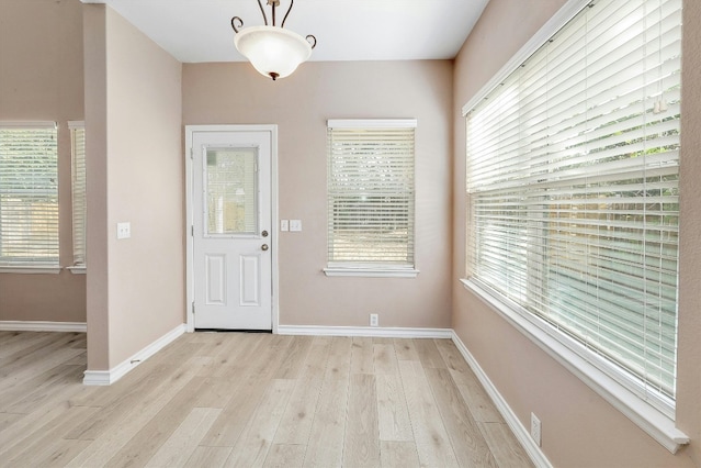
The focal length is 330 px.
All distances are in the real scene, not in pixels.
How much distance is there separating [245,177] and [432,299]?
226 centimetres

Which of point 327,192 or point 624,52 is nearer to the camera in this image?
point 624,52

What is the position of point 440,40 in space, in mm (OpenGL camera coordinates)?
(779, 1678, -2866)

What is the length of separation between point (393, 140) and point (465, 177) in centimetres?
82

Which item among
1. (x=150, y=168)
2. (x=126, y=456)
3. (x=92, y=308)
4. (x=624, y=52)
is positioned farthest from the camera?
(x=150, y=168)

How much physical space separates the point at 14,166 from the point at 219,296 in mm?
2444

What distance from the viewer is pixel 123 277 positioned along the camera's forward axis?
2.59 meters

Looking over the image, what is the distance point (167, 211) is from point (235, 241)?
0.68m

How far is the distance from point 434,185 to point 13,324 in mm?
4561

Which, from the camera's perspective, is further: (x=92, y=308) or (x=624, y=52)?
(x=92, y=308)

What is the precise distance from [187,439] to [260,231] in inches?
75.6

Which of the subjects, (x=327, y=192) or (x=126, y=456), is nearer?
(x=126, y=456)

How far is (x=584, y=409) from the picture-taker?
130 cm

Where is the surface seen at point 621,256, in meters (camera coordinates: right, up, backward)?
(0.95, -0.08, -1.16)

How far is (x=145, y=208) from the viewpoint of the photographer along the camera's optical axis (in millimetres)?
2844

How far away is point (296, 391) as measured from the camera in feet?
7.59

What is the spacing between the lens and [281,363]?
2749mm

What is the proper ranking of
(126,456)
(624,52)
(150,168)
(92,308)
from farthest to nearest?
(150,168)
(92,308)
(126,456)
(624,52)

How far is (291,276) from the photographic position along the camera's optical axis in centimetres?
336

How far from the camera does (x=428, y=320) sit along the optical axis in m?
3.32

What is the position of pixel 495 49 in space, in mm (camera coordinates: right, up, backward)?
(972, 1235, -2222)

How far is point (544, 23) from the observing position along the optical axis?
1598 millimetres

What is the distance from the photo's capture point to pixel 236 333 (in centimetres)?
338
